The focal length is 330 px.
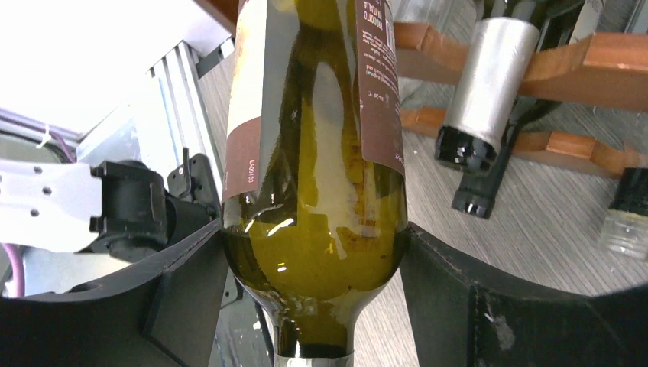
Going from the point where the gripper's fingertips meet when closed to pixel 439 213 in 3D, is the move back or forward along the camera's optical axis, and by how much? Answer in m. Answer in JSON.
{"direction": "forward", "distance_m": 0.143}

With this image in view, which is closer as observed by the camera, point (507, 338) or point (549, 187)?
point (507, 338)

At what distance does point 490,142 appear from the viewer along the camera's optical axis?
0.15 meters

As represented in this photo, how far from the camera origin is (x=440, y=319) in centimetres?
9.5

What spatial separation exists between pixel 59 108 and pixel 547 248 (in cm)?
70.4

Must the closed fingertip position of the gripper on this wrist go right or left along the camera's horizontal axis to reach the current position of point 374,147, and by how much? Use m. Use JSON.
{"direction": "right", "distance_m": 0.022}

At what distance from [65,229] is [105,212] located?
0.096 ft

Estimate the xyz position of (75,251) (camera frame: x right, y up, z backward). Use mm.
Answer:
(-207, -54, -277)

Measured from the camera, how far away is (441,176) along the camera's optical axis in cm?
29.9

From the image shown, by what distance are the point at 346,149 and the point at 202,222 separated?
0.31 m

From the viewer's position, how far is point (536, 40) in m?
0.15

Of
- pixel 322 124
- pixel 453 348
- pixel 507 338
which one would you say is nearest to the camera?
pixel 507 338

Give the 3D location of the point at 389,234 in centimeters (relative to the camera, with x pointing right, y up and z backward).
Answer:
(2.4, -1.6, -11.3)

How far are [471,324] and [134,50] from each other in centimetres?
60.1

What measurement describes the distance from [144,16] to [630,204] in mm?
584

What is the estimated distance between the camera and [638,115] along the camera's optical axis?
0.24 m

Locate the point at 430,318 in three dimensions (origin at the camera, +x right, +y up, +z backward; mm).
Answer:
(35, -41, -103)

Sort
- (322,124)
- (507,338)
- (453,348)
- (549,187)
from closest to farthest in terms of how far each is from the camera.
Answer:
(507,338)
(453,348)
(322,124)
(549,187)

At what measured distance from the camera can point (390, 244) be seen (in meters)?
0.11

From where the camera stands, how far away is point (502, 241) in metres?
0.27

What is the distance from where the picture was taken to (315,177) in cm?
10.6

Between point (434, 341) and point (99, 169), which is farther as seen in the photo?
point (99, 169)

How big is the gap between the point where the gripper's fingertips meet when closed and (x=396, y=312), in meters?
0.18

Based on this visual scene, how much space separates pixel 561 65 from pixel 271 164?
0.14 m

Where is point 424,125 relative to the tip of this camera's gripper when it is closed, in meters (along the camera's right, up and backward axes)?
(0.090, 0.070, -0.127)

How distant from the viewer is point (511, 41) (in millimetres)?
141

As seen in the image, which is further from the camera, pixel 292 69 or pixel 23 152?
pixel 23 152
